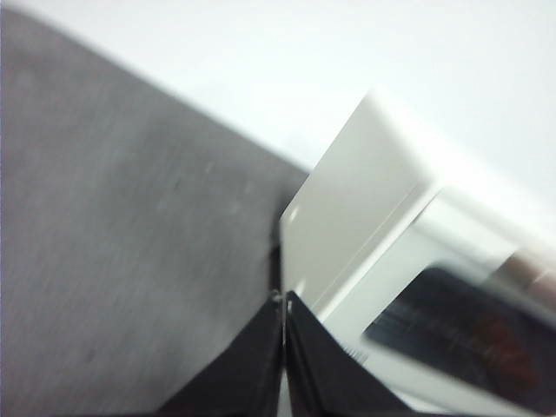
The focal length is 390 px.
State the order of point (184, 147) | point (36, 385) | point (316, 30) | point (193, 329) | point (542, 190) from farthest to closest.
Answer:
1. point (542, 190)
2. point (316, 30)
3. point (184, 147)
4. point (193, 329)
5. point (36, 385)

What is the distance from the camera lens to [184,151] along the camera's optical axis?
558 mm

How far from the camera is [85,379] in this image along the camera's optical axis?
0.244 m

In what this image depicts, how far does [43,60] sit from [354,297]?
530 millimetres

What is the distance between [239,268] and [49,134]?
0.805ft

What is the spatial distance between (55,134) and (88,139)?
34mm

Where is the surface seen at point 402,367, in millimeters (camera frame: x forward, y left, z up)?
(330, -98, -132)

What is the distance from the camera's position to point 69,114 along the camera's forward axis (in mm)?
473

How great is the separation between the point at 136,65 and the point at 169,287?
47.7 centimetres

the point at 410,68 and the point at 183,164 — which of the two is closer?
the point at 183,164

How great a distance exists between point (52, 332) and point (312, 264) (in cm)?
19.5

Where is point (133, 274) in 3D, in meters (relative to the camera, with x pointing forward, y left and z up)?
(0.329, 0.126, -0.055)

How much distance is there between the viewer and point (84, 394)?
0.777 ft

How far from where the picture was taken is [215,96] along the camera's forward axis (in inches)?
27.46

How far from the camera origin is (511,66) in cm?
67.7

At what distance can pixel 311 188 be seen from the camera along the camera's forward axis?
43.7 cm

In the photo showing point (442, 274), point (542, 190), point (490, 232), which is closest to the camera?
point (490, 232)

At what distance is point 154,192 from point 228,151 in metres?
0.220

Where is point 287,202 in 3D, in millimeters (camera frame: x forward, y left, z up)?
(609, -4, 9)

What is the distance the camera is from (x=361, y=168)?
0.339 metres

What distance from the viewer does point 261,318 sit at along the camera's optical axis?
0.324ft

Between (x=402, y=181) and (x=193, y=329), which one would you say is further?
(x=193, y=329)

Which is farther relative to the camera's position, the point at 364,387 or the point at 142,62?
the point at 142,62
